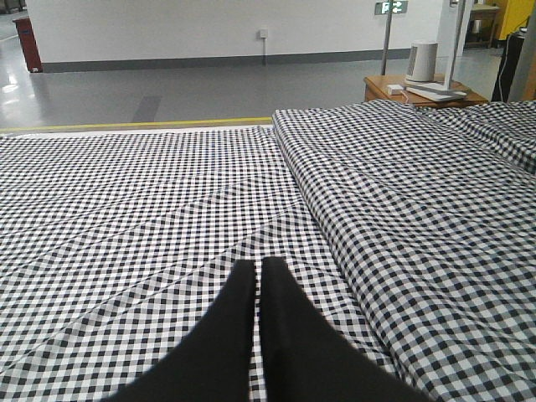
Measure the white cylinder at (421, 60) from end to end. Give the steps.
True span ≈ 18.2 cm
Edge pixels: (419, 81), (425, 40)
Span in pixels = √((425 − 419)² + (81 − 40)²) = 41 px
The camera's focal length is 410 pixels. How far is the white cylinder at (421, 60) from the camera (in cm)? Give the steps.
Distance from the camera = focal length × true span ÷ span in pixels = 410 × 18.2 ÷ 41 = 182.0 cm
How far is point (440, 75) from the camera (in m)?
2.014
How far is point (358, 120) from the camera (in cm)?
130.3
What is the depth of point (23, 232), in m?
0.944
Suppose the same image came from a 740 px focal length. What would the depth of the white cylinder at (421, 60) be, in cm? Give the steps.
Distance from the camera = focal length × true span ÷ span in pixels = 740 × 18.2 ÷ 41 = 328.5 cm
